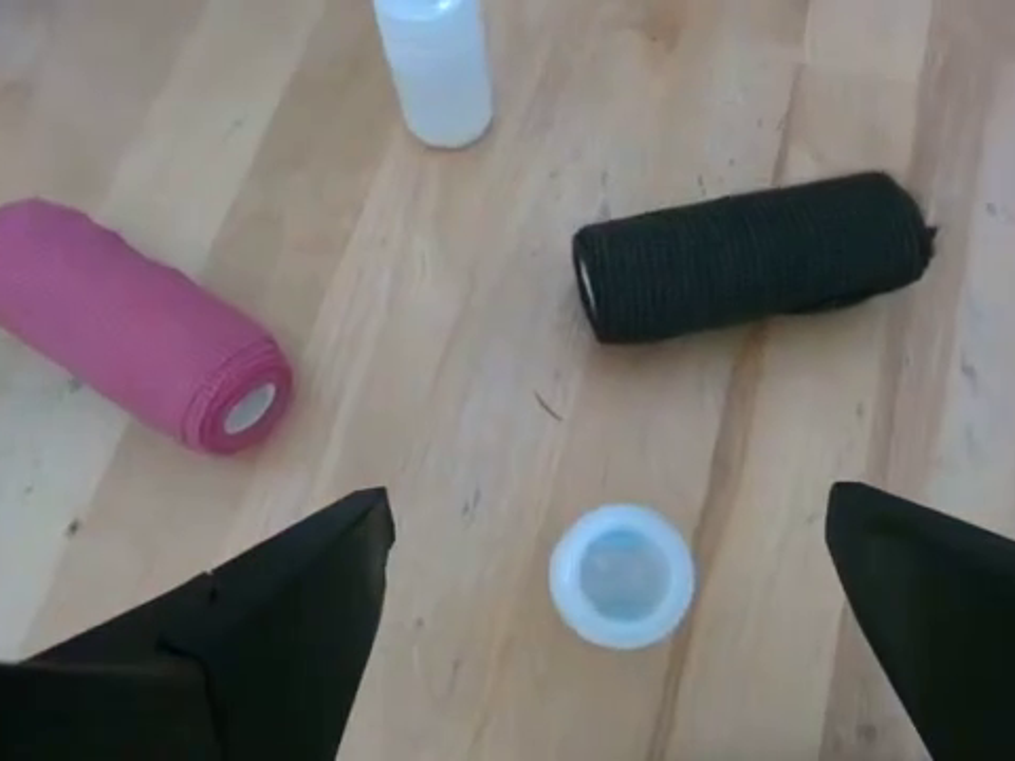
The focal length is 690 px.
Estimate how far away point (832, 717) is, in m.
0.192
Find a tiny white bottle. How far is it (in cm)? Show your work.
Position in the image: (432, 34)
Edges: (393, 77), (488, 64)
Size in pixels = √((488 − 393)² + (77 − 64)²) = 96 px
True size ≈ 3.0 cm
Depth = focal length × true size ÷ size in pixels = 690 × 3.0 ÷ 96 = 21.6 cm
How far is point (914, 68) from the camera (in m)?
0.257
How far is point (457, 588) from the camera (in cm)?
20.3
